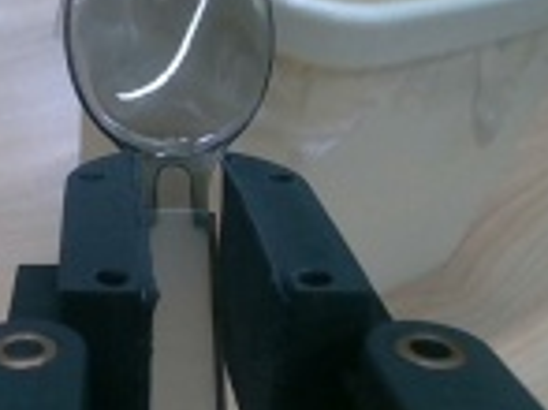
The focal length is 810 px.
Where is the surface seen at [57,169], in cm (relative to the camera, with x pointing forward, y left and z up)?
(37.5, 10.3, 1.7)

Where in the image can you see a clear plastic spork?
(165, 50)

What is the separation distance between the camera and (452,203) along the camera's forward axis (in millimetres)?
340

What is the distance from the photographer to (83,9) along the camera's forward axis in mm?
107

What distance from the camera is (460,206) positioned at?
347 millimetres

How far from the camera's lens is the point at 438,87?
26.9 centimetres

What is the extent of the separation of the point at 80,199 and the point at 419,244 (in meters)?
0.269

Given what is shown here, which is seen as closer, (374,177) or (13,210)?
(374,177)

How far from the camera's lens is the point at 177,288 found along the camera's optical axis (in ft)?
0.319

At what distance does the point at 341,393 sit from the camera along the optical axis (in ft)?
0.268

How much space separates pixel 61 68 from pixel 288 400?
39.1 cm

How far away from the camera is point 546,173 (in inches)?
18.24

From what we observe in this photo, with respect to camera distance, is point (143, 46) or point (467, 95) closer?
point (143, 46)

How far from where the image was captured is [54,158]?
1.251ft

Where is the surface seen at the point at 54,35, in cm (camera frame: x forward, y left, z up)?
(46.7, 13.1, 10.2)

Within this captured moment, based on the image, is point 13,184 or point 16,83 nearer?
point 13,184

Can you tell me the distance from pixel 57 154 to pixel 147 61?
0.291 m

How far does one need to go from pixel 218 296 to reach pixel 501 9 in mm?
192
